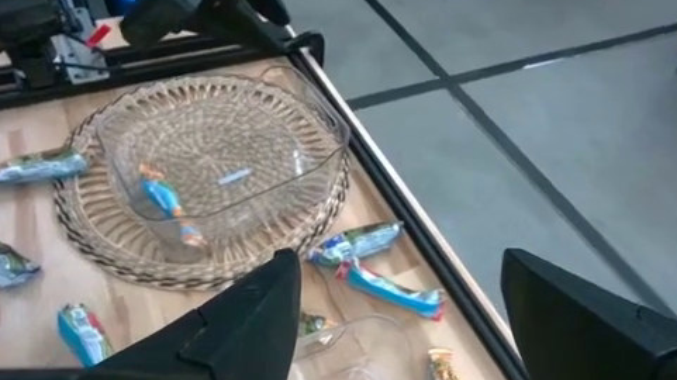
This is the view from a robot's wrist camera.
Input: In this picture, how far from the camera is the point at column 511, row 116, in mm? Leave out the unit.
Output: 2161
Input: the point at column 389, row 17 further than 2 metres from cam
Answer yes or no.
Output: Yes.
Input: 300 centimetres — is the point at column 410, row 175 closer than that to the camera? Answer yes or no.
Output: Yes.
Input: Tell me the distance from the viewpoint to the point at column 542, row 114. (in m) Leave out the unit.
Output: 2.198
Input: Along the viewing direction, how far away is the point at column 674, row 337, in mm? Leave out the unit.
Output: 62
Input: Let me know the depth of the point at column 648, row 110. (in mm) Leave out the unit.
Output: 2316
